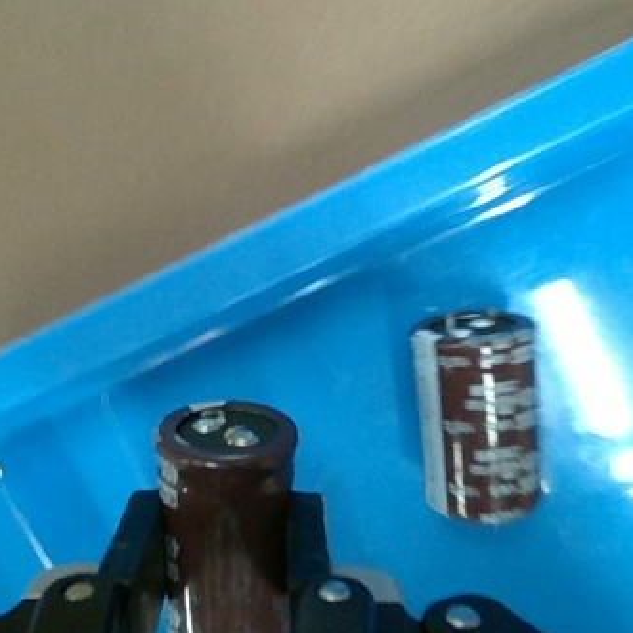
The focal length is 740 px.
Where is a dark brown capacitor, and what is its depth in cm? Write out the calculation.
Pixel: (471, 354)
Edges: (471, 313), (483, 521)
Size in pixels = √((483 - 471)² + (521 - 313)²) = 208 px
Real size ≈ 5.1 cm
Depth = focal length · real size / size in pixels = 740 · 5.1 / 208 = 18.1 cm
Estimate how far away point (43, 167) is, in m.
0.208
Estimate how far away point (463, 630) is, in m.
0.107
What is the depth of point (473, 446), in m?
0.175
